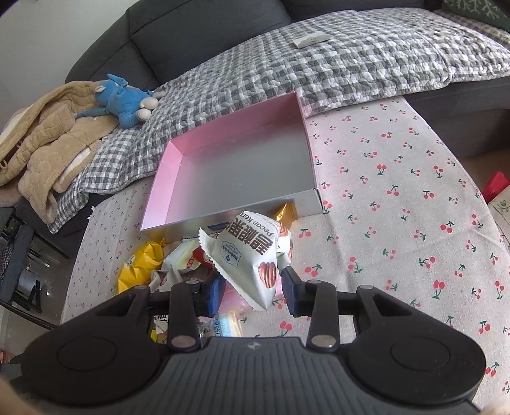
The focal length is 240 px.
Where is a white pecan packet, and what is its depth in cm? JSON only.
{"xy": [245, 252], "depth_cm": 11.7}
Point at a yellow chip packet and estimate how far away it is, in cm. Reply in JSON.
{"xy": [147, 258], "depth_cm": 29.9}
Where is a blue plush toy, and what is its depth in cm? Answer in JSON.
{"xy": [133, 105], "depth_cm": 66.5}
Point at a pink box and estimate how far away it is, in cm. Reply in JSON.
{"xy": [248, 159], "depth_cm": 35.7}
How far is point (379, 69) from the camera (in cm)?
29.9
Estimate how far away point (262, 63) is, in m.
0.412
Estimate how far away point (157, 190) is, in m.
0.366
